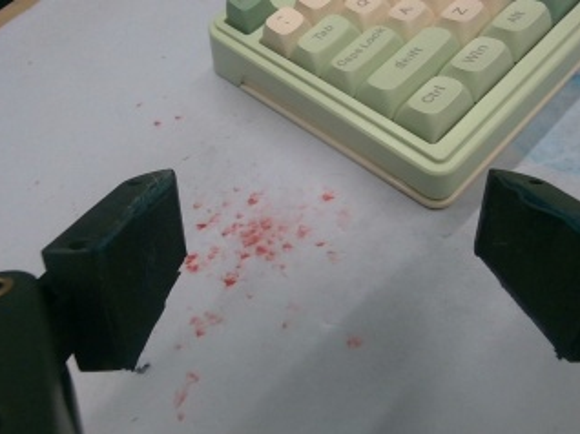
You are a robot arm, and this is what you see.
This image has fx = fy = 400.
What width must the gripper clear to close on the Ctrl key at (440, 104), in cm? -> It measures about 2.2cm.
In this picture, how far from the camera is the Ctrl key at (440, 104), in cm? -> Maybe 13.2cm.
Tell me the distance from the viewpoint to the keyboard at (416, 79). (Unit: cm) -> That's 14.2cm.
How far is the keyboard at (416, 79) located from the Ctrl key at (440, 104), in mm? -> approx 17mm
